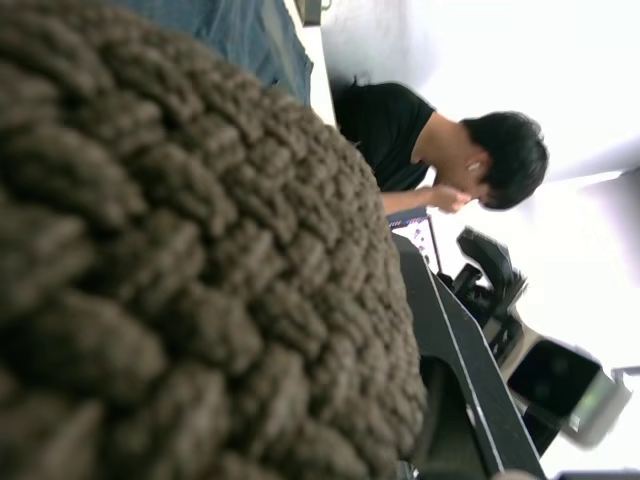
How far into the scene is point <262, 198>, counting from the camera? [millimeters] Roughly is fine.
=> 49
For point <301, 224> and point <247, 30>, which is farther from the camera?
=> point <247, 30>
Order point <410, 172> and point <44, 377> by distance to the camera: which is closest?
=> point <44, 377>
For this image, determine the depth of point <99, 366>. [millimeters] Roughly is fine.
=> 36
